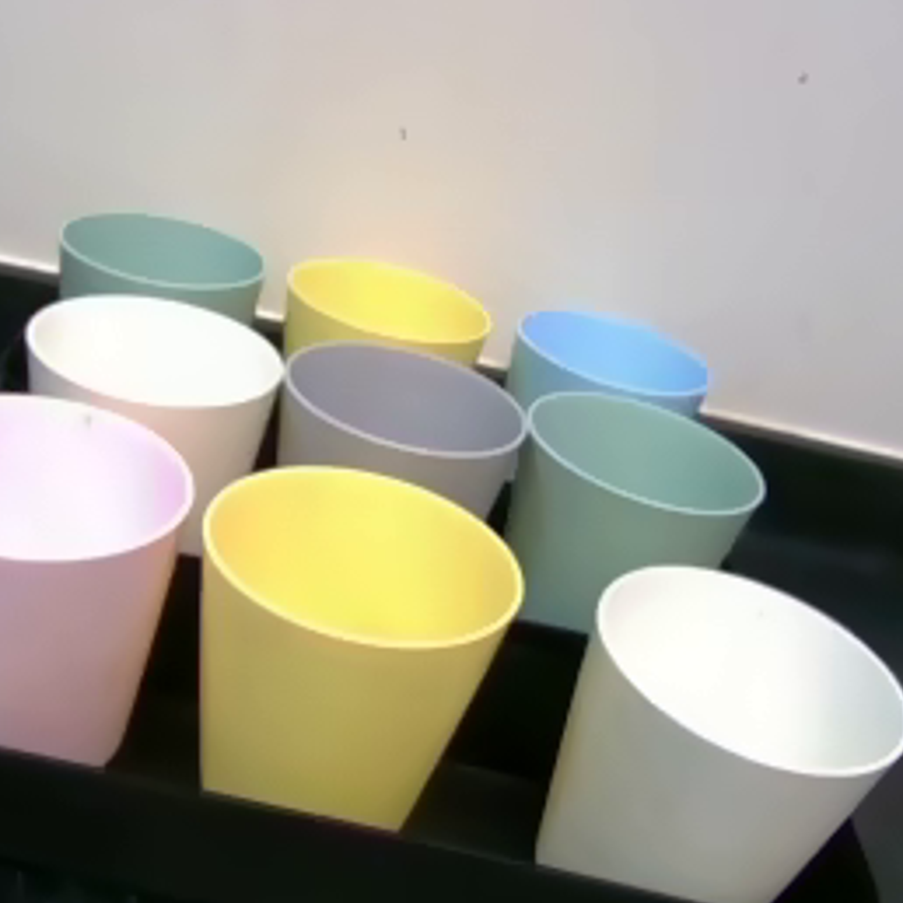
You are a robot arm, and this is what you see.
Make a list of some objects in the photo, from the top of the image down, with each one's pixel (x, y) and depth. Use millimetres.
1. green cup: [99, 253]; 431 mm
2. yellow cup: [327, 299]; 447 mm
3. blue cup: [554, 351]; 434 mm
4. white cup: [194, 376]; 356 mm
5. gray cup: [446, 428]; 377 mm
6. green cup: [607, 488]; 332 mm
7. yellow cup: [351, 621]; 308 mm

